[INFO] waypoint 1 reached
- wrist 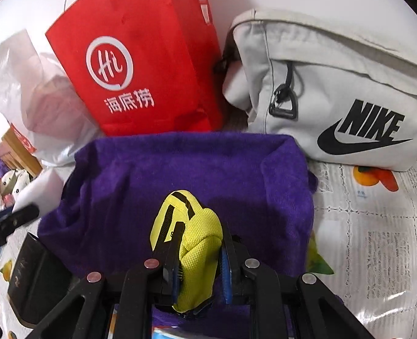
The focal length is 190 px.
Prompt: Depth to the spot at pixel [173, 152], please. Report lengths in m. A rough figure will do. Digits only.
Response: 0.26

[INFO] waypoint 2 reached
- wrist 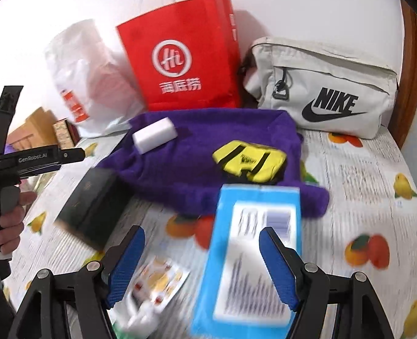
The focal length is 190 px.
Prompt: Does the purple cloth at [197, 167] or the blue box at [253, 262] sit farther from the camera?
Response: purple cloth

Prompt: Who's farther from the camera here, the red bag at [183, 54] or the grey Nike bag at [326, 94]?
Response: red bag

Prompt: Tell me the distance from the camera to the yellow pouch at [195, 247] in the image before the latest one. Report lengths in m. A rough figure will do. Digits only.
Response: 0.09

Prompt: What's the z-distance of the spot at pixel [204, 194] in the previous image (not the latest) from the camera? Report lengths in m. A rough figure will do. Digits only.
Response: 0.22

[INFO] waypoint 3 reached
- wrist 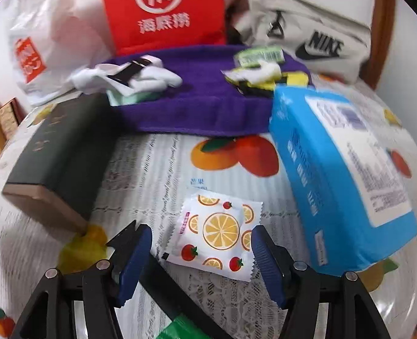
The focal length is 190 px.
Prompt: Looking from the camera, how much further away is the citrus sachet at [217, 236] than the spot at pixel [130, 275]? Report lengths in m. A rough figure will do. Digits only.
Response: 0.06

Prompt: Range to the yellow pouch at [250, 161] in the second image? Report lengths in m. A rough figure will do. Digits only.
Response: 0.28

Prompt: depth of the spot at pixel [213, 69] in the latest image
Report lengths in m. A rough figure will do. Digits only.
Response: 0.29

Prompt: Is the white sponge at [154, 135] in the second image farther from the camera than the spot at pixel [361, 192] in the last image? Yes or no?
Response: yes

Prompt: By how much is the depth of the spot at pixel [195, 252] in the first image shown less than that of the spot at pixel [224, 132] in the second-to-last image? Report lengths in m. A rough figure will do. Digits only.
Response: 0.29

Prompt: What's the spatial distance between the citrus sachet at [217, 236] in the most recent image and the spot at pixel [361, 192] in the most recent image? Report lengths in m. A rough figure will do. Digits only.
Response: 0.10

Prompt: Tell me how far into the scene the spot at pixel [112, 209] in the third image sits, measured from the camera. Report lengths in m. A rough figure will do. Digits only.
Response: 0.14

